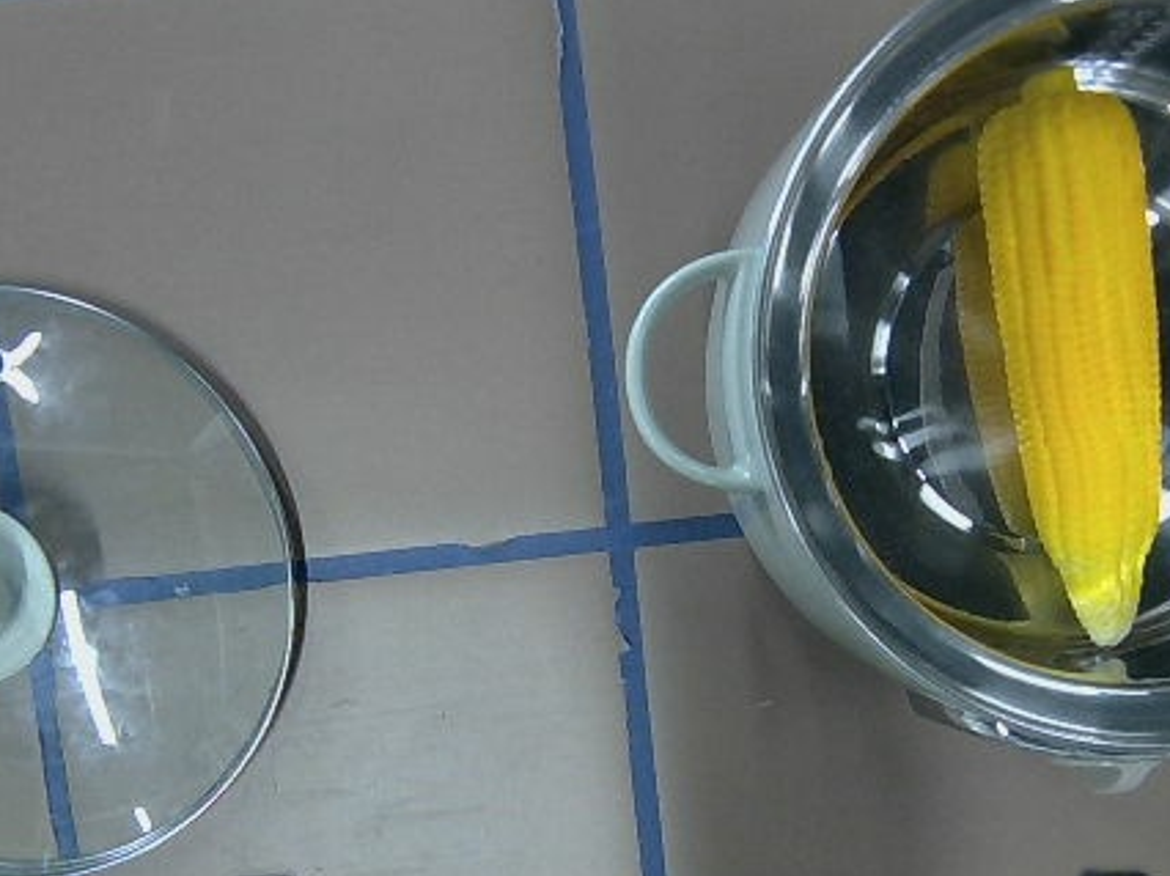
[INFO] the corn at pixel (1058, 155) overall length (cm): 19
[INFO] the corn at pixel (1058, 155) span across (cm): 5
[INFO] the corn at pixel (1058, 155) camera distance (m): 0.41
